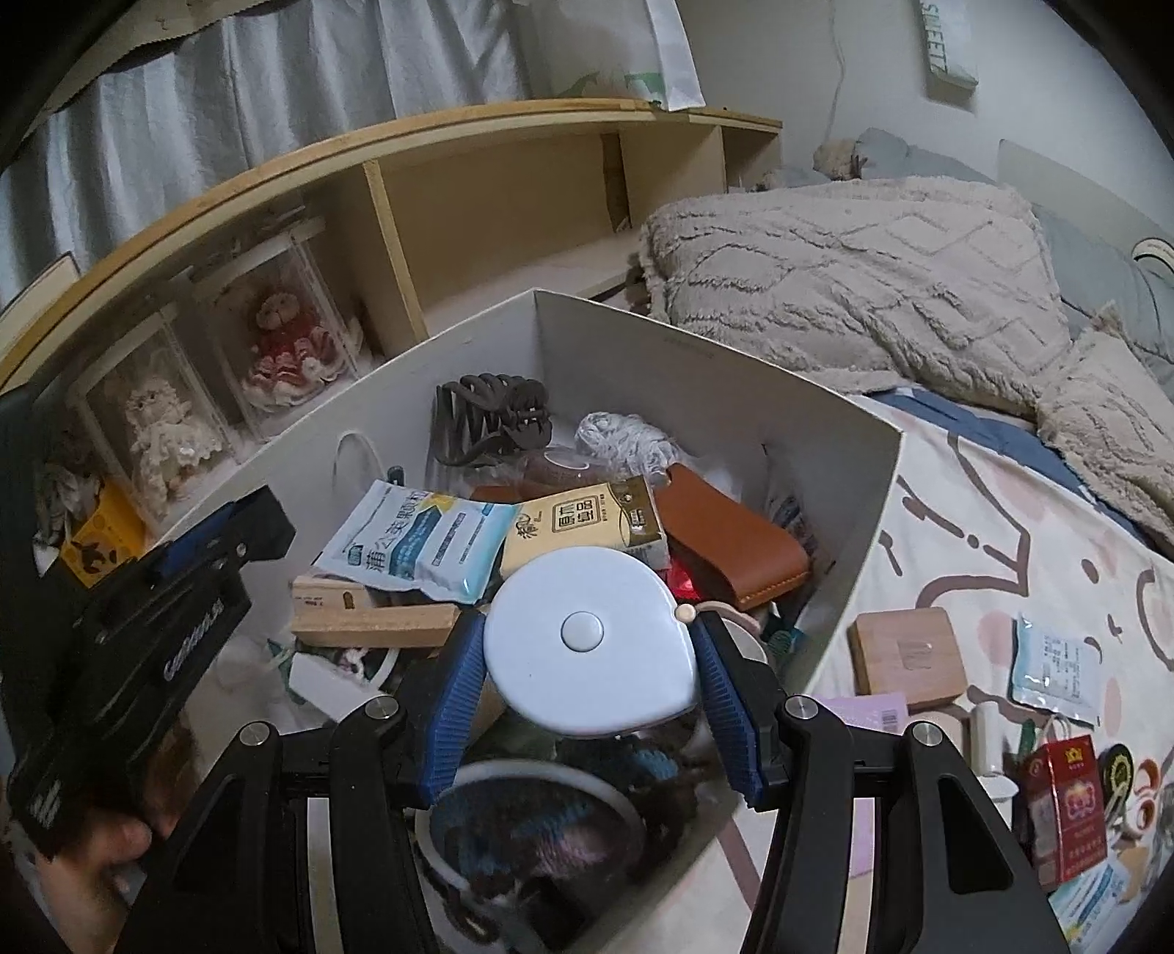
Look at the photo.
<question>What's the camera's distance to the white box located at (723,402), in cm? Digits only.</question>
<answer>25.6</answer>
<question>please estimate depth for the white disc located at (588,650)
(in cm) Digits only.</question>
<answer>10.7</answer>
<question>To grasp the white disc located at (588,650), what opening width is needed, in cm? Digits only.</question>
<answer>4.8</answer>
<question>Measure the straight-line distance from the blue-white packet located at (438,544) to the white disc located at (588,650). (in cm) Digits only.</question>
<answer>12.2</answer>
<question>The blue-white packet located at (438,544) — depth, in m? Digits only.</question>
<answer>0.205</answer>
